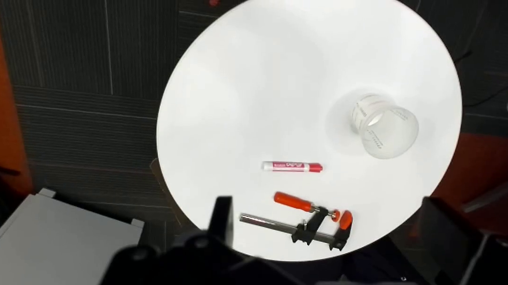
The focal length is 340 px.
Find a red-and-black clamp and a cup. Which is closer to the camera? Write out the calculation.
Red-and-black clamp: pixel (305, 233), depth: about 78.3 cm
Cup: pixel (382, 127), depth: about 60.2 cm
Depths: 60.2 < 78.3
Answer: cup
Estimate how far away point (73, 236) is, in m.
1.313
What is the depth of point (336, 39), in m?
0.589
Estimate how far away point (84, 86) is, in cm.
125.8
